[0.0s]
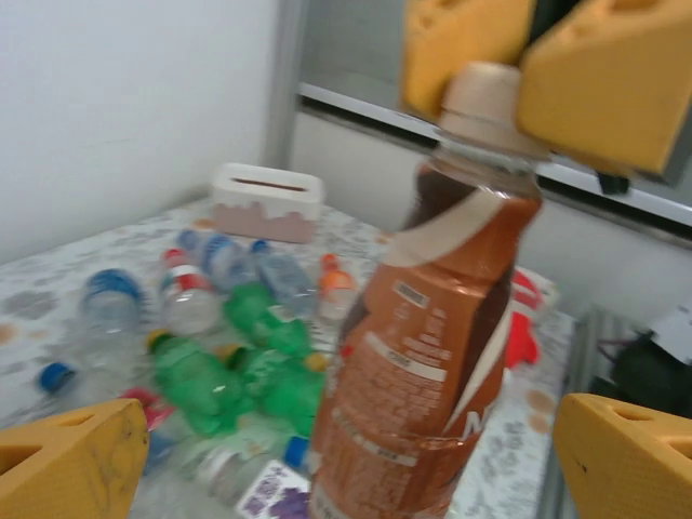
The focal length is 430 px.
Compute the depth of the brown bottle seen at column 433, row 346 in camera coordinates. 11.8 cm
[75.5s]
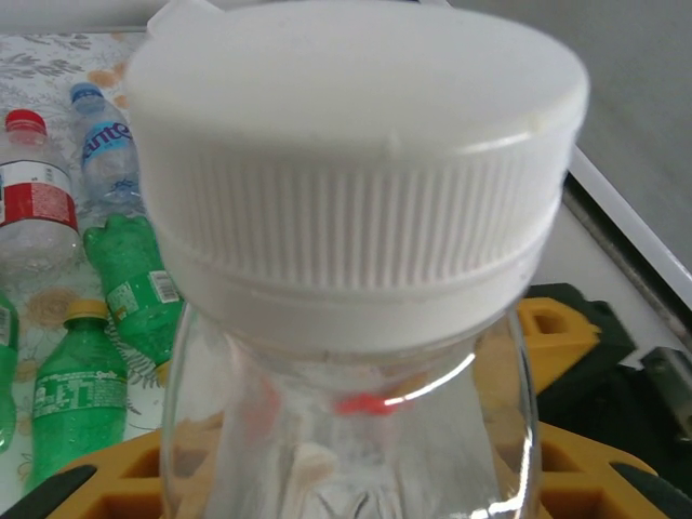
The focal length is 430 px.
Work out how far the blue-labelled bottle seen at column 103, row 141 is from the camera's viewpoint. 39.3 cm
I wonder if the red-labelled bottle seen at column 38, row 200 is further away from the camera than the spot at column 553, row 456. yes
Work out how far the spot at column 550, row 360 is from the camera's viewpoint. 13.6 cm
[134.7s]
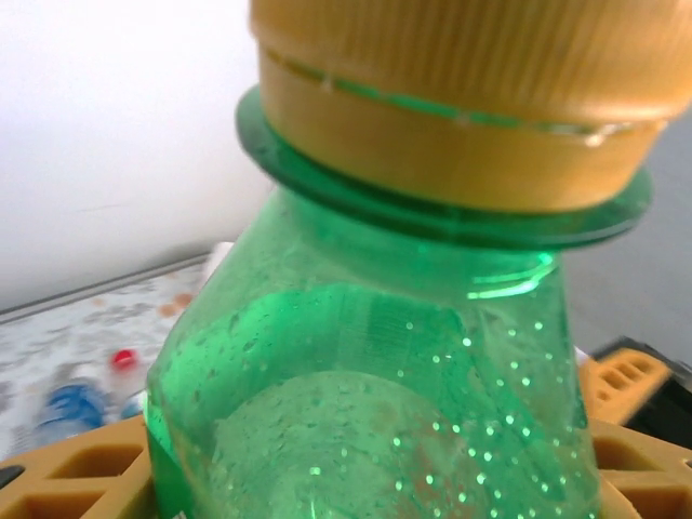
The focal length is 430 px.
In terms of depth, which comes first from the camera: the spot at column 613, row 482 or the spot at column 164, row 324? the spot at column 613, row 482
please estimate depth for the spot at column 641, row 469 6.2 cm
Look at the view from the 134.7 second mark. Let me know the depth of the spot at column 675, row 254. 64.9 cm
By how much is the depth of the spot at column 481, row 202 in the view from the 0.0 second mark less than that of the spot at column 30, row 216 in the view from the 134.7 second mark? 45.9 cm
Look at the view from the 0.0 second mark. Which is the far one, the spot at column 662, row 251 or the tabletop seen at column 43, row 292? the spot at column 662, row 251
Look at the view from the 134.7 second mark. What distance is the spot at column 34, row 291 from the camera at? 63.9 cm
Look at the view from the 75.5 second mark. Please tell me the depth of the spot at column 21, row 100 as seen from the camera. 45.0 cm
